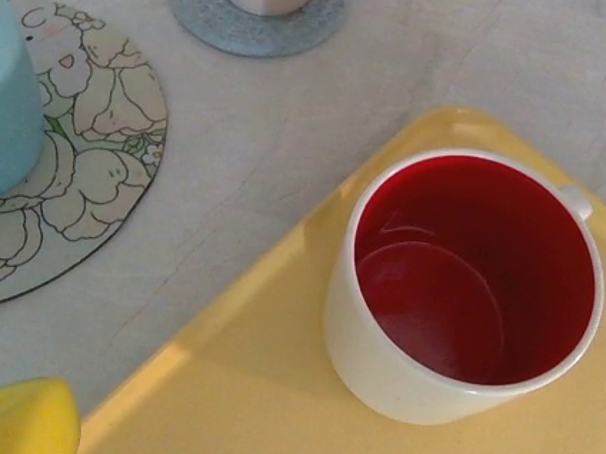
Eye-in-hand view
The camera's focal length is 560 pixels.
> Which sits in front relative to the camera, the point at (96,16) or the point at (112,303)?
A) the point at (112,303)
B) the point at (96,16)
A
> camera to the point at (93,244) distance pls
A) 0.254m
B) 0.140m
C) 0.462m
A
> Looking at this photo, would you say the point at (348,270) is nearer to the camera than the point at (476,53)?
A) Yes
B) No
A
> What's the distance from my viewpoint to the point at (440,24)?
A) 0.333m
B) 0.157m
A
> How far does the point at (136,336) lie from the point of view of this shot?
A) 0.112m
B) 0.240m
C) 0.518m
B
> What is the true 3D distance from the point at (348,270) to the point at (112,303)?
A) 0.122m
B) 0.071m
A
